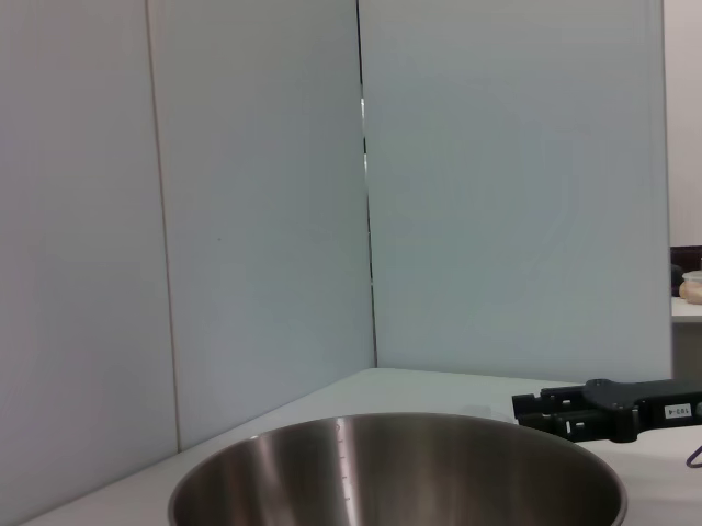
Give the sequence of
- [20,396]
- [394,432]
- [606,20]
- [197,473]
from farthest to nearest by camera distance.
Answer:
[606,20] → [20,396] → [394,432] → [197,473]

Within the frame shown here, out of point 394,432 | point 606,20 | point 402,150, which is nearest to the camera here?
point 394,432

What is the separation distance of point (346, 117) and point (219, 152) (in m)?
0.277

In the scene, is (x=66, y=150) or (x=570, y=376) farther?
(x=570, y=376)

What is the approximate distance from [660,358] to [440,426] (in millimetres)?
487

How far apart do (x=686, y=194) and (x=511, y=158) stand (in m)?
1.903

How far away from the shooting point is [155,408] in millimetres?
636

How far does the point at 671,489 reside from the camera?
51.6cm

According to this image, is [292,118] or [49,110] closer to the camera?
[49,110]

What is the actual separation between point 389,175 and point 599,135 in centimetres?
28.9

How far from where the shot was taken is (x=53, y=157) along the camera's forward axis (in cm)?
54.7

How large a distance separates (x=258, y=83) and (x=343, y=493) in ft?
1.688

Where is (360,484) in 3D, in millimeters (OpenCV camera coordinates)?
(10, 138, 420)

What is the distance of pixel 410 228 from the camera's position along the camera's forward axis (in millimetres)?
960

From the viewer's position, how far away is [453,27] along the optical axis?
2.959 ft

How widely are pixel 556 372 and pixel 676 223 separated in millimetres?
1908

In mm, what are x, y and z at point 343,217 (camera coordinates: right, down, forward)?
(0, -68, 938)

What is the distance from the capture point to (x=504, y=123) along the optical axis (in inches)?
34.46

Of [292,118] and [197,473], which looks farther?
[292,118]

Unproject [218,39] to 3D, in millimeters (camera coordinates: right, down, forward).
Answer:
(-134, -243, 722)

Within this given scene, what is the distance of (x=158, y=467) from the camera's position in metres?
0.625

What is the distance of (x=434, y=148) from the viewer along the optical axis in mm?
930

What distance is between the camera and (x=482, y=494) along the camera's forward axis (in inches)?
15.90
